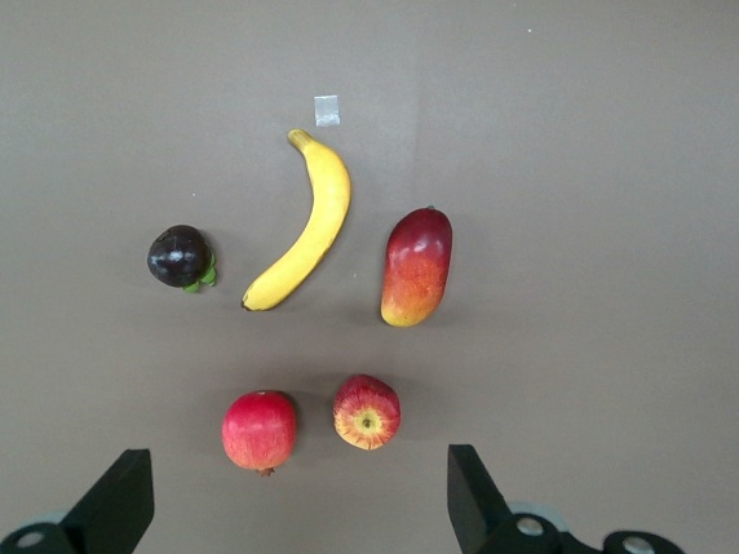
Would the test x < width / 2 evaluate to true for the dark purple fruit at pixel (180, 260)? -> Yes
As the wrist camera sees it, which direction, right or left, brings the gripper toward contact with the dark purple fruit at pixel (180, 260)? -> Left
